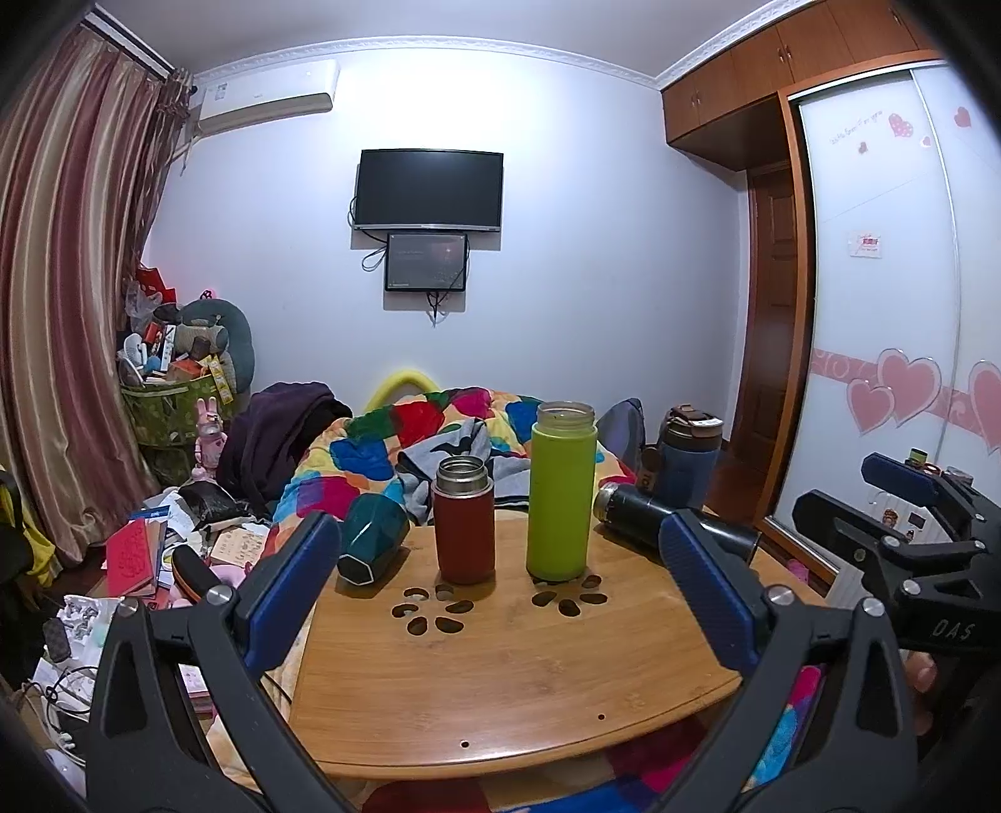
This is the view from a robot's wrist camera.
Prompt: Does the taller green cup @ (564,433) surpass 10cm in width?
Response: No

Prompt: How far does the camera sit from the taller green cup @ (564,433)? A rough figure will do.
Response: Roughly 34cm

